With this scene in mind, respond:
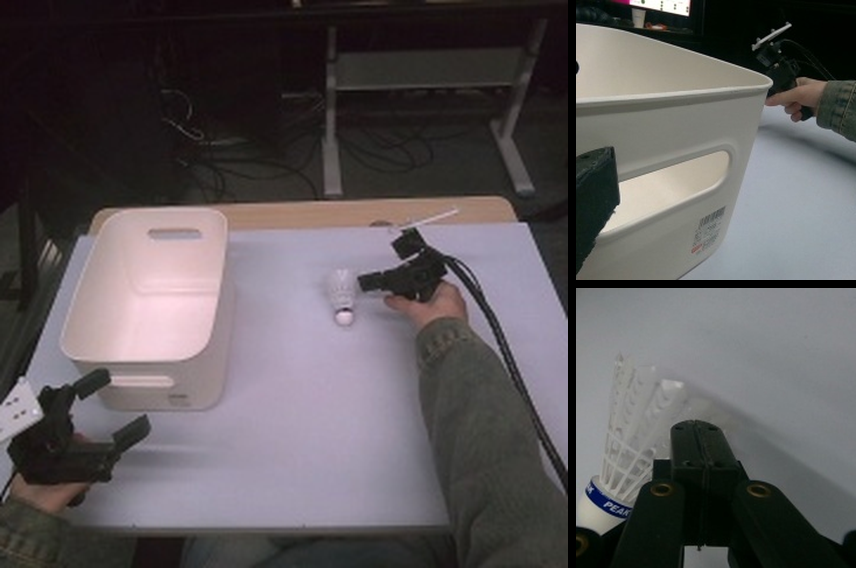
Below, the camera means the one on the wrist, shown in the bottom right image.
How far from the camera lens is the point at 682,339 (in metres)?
0.187

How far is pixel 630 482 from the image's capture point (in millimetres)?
135

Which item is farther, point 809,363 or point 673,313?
point 673,313

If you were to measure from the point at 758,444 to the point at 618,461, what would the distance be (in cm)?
7.1

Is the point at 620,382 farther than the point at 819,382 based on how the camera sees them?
Yes

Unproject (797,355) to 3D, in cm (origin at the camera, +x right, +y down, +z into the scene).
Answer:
(4.3, -4.0, 16.4)

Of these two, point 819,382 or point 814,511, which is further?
point 819,382

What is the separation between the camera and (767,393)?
15.7cm

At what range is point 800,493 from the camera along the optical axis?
131 millimetres

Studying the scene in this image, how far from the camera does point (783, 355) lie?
166 millimetres

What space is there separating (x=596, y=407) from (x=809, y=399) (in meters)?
0.125

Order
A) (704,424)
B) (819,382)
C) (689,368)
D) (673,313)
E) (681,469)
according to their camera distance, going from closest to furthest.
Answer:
(681,469), (704,424), (819,382), (689,368), (673,313)

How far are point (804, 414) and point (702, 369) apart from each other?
6.3cm

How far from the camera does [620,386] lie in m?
0.173

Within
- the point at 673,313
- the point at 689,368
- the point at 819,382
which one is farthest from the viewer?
the point at 673,313

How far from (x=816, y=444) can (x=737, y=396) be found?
0.046 metres

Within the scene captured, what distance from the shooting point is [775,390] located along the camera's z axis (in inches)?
6.17

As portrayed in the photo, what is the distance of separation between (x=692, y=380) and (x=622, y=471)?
0.227 ft

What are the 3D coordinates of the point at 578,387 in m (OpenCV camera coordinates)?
(-0.096, -0.028, 0.185)

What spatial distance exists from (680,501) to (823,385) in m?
0.112

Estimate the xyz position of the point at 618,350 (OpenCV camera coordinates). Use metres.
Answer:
(-0.070, -0.056, 0.195)

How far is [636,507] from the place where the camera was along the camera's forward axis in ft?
0.212

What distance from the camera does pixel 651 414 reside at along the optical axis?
15.4 cm
